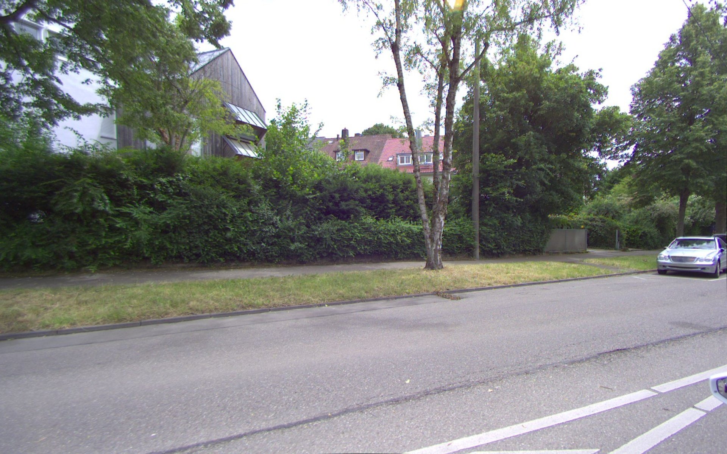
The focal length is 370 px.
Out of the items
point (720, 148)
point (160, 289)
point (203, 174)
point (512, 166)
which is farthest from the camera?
point (720, 148)

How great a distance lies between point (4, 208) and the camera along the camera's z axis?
8986 millimetres

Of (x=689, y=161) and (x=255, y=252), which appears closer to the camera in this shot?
(x=255, y=252)

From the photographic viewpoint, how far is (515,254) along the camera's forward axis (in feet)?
57.7

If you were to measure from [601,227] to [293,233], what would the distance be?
2259 cm

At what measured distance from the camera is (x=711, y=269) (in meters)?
13.2

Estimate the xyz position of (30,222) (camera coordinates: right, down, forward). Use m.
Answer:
(-8.42, -0.18, 9.34)

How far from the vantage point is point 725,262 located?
1522 centimetres

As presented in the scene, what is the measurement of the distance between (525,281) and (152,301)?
9.33 metres

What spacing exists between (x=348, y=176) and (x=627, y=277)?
10.3 metres

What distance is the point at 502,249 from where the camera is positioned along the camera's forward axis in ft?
57.9

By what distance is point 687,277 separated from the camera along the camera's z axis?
1184 centimetres

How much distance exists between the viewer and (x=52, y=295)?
6596 millimetres

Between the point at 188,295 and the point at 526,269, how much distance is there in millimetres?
9895

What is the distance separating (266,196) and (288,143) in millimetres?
2067

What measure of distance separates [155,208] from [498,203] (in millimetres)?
13393

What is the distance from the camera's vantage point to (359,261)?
42.9 ft

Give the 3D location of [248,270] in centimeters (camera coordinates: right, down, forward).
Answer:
(-337, 112, 1066)

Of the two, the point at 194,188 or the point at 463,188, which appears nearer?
the point at 194,188

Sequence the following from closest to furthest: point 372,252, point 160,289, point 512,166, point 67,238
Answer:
point 160,289 < point 67,238 < point 372,252 < point 512,166

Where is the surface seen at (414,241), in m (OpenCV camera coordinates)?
(1.91, 0.44, 14.73)

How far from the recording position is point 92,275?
9.23 metres

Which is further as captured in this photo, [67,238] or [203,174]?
[203,174]
